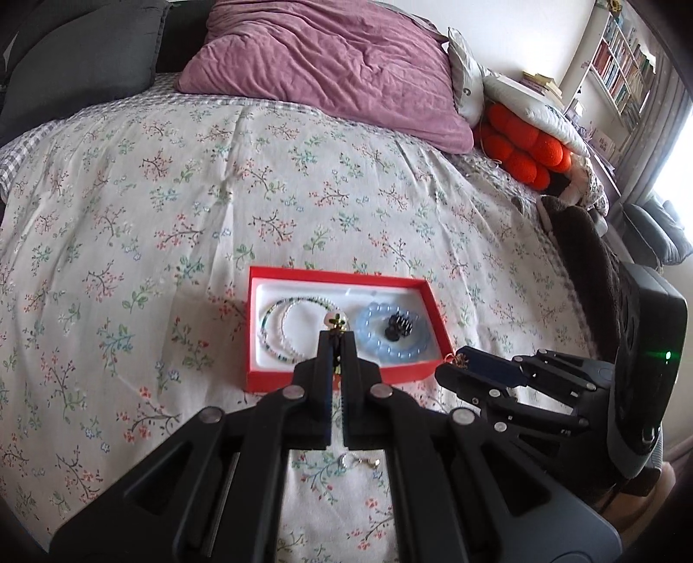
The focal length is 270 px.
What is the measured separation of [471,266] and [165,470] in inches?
17.33

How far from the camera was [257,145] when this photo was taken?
0.358 m

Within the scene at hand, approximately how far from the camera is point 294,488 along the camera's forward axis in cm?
16.0

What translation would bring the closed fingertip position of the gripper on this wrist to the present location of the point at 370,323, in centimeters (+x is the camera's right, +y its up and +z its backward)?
(3.2, -1.1, -10.6)

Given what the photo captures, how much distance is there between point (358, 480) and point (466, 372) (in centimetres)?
13.6

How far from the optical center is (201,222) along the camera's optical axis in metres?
0.279

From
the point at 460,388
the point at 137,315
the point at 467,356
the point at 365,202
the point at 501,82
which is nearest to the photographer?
the point at 460,388

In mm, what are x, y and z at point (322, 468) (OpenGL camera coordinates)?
(-10, -164, -180)

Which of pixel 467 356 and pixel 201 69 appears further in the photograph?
pixel 201 69

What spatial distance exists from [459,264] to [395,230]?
0.394ft

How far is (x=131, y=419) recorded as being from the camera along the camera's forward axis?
14.4cm

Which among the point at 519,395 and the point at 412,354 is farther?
the point at 519,395

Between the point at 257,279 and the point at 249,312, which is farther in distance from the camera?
the point at 257,279

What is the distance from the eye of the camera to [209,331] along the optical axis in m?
0.218

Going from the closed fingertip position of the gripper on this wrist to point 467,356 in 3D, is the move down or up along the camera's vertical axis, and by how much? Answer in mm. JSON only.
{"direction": "down", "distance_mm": 27}

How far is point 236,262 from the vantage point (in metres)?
0.273

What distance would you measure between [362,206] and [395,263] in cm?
10.5

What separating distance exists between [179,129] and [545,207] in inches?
31.77

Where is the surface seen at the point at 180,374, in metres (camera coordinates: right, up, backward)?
(-0.128, -0.085, -0.184)

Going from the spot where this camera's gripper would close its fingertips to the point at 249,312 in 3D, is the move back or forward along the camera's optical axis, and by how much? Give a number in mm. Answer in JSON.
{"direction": "forward", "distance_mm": 59}

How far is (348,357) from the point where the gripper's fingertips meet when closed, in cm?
3.1

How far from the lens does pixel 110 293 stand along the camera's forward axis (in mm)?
195

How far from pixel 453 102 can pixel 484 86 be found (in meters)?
0.251

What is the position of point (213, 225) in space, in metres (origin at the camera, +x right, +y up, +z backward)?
(-0.140, 0.054, -0.282)

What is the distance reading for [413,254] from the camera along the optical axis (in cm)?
36.5

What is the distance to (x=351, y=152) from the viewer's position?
42.3cm

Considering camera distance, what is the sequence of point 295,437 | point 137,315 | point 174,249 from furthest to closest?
1. point 174,249
2. point 137,315
3. point 295,437
